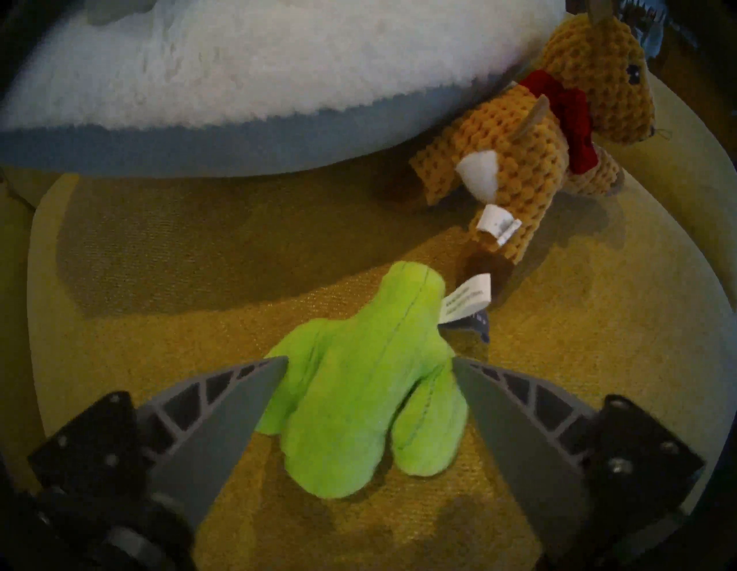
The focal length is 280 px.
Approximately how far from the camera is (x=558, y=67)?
10.9 cm

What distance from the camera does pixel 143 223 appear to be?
173mm

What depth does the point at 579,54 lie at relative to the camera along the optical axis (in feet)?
0.322

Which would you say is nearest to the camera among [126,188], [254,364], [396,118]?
[254,364]

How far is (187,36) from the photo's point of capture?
0.232 feet

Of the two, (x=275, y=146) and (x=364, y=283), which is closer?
(x=275, y=146)

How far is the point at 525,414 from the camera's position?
7.0 cm

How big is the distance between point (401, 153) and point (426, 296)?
123mm

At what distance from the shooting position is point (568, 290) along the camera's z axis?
150mm

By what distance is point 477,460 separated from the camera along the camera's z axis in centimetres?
11.5

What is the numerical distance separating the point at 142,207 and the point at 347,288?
164 mm

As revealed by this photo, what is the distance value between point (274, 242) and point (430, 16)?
0.136 metres

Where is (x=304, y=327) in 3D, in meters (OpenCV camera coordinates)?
(-0.028, 0.018, 0.123)

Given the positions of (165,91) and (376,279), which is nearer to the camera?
(165,91)

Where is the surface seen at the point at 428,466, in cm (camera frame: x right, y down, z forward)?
(2.3, 6.9, 10.2)

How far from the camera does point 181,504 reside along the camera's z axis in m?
0.056

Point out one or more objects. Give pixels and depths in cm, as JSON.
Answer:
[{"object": "cactus", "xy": [358, 399], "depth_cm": 9.6}]

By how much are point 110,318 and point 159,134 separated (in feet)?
0.417
